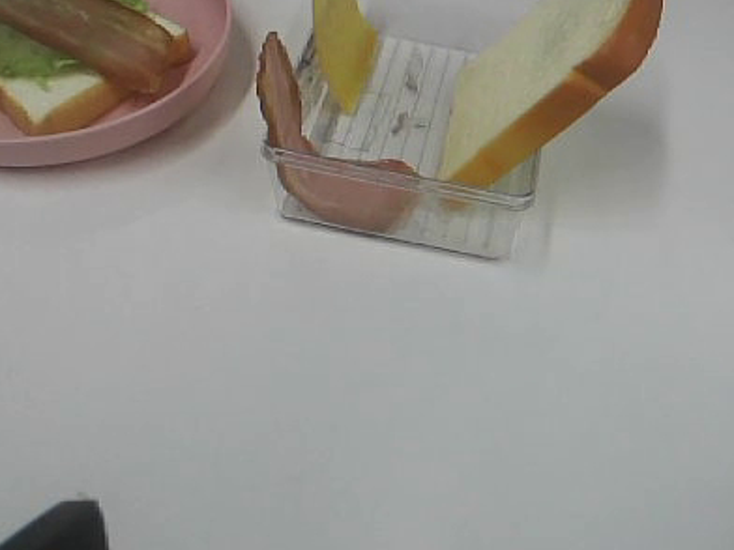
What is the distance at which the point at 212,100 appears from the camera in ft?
1.772

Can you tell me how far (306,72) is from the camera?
501 millimetres

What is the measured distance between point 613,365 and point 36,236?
282 millimetres

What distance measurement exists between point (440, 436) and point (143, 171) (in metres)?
0.217

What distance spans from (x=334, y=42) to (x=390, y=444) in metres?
0.240

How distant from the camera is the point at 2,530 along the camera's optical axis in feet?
1.196

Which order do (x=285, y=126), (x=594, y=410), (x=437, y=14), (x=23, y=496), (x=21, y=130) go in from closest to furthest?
(x=23, y=496), (x=594, y=410), (x=285, y=126), (x=21, y=130), (x=437, y=14)

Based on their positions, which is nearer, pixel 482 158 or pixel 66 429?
pixel 66 429

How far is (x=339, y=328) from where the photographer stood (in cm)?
43.7

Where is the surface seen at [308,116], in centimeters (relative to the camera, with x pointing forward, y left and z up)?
(52.4, 3.2, 8.7)

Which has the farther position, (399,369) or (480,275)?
(480,275)

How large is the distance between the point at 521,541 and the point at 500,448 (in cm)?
4.3

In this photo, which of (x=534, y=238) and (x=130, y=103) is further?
(x=130, y=103)

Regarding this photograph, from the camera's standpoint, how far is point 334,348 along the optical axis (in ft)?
1.405

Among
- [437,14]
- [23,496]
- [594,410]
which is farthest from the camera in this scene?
[437,14]

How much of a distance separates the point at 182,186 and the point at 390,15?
18.2 centimetres

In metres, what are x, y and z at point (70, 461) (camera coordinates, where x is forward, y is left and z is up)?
(0.385, 0.119, -0.075)

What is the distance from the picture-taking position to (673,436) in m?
0.406

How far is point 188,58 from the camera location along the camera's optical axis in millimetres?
548

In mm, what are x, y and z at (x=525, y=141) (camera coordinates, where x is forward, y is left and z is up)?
(447, -76, 64)

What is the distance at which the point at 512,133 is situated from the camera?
0.447m

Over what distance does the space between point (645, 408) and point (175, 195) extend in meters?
0.256

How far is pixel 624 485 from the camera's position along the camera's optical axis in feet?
1.275
